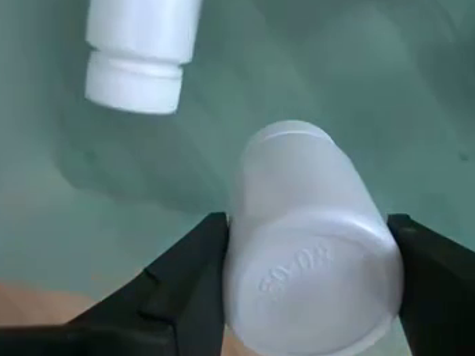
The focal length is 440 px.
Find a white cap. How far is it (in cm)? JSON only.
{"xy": [134, 84], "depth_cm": 15.2}
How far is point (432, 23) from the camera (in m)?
0.19
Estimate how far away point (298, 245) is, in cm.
8.0
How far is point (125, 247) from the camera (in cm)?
21.2
